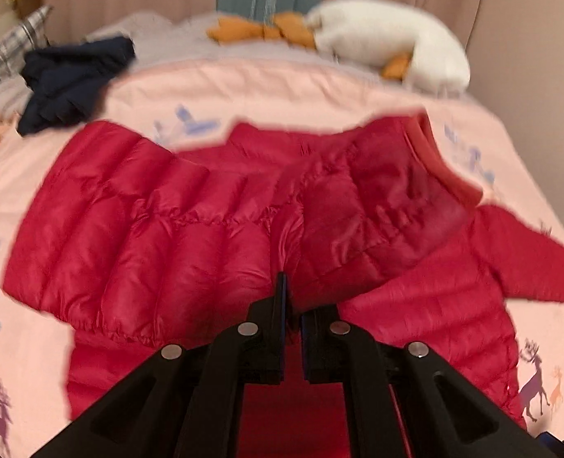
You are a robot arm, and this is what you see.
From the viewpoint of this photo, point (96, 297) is 5.6 inches away.
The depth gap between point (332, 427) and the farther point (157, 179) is 3.1 inches.
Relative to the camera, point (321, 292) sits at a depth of 3.7 inches.
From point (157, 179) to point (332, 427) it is 9.5 inches.
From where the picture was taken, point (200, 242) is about 7.2 inches away.
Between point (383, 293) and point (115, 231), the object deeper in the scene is point (383, 293).
